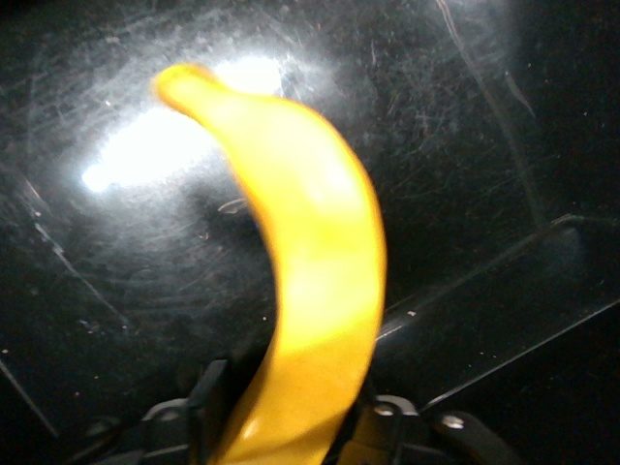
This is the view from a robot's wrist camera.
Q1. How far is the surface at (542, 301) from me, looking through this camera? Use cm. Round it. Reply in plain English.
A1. The camera is separated from the surface at (542, 301) by 17 cm.

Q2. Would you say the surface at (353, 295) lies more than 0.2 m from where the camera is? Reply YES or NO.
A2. NO

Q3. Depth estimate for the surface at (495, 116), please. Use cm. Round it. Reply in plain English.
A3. Seen from the camera, the surface at (495, 116) lies at a depth of 15 cm.

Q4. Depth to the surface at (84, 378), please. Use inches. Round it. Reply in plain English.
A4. Measured from the camera, the surface at (84, 378) is 6 in away.

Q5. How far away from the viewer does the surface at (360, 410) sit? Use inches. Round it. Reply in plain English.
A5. The surface at (360, 410) sits 5 in from the camera.

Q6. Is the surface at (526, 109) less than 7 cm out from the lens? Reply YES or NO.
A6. NO

